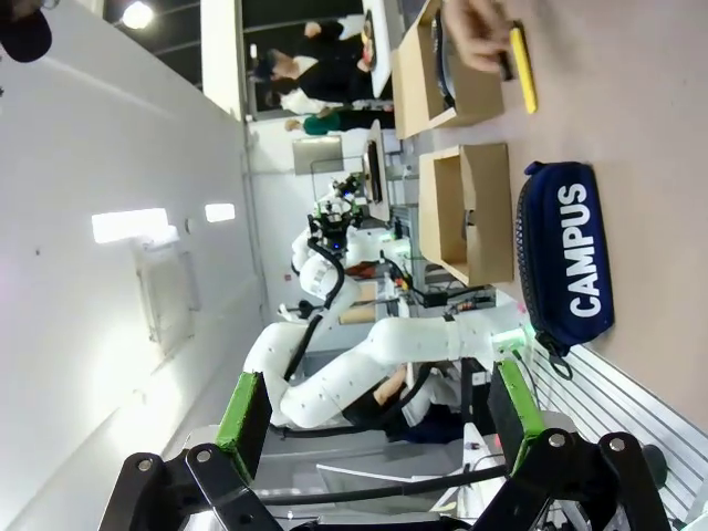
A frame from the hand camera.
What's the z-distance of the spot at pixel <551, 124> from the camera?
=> 0.47 metres
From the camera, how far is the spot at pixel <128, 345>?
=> 2.27 metres
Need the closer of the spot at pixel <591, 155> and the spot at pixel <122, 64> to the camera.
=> The spot at pixel <591, 155>
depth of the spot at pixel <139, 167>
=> 2.64 metres
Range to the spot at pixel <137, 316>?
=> 2.45 metres
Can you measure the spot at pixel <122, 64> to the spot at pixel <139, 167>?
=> 0.81 metres
